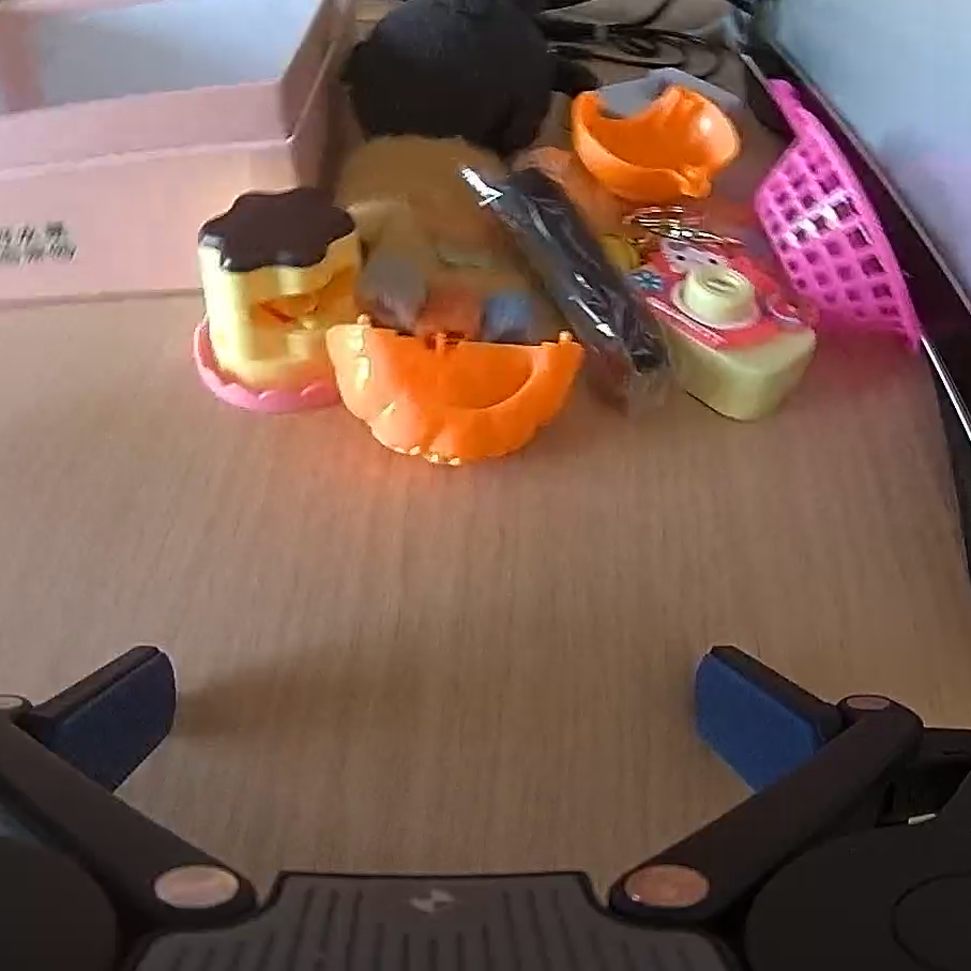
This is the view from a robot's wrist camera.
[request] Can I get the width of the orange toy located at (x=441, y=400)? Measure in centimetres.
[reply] 2.8 cm
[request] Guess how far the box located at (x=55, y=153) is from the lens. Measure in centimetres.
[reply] 20.8 cm
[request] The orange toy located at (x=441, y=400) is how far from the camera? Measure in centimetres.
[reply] 17.6 cm
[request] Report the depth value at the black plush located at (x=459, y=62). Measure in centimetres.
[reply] 24.7 cm
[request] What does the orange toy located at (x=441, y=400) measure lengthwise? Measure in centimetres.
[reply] 5.1 cm
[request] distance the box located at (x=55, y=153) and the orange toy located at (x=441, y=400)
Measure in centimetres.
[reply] 14.4 cm
